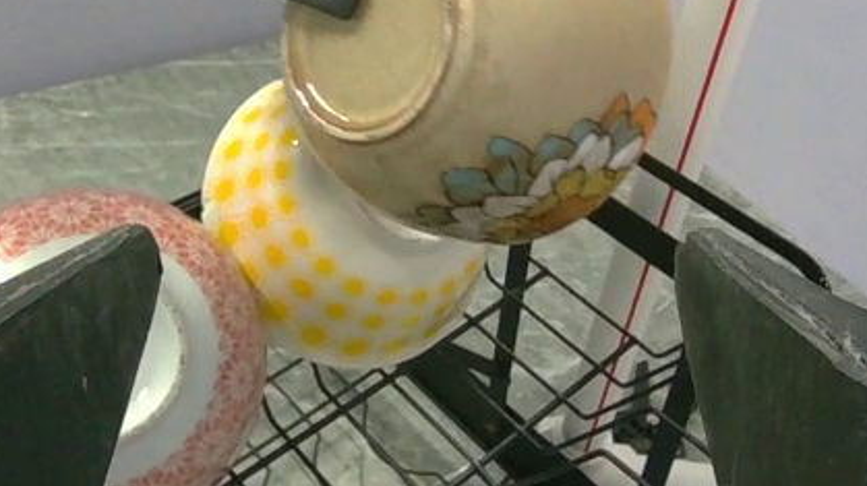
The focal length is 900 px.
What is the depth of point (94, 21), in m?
0.820
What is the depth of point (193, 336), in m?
0.256
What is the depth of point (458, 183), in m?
0.227
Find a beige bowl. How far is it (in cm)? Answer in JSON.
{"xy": [474, 96], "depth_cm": 21.5}
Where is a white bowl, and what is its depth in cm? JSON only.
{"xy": [365, 284], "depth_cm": 30.7}
